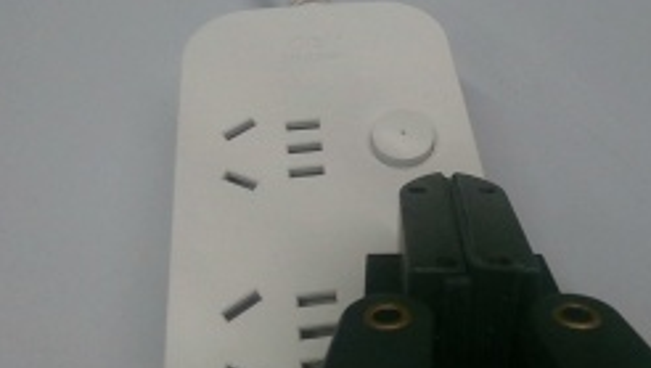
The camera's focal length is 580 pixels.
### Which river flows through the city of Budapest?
The Danube

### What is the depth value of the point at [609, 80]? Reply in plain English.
It's 6.9 inches away.

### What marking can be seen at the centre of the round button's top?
There is a tiny dark dot at its centre.

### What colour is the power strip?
The power strip is white.

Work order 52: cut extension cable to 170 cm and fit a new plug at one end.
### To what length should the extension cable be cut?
170 cm

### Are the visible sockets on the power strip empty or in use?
Empty

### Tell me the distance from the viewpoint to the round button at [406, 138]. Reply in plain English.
Looks like 5.0 inches.

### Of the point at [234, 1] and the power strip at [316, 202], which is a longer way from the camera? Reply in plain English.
I think the point at [234, 1].

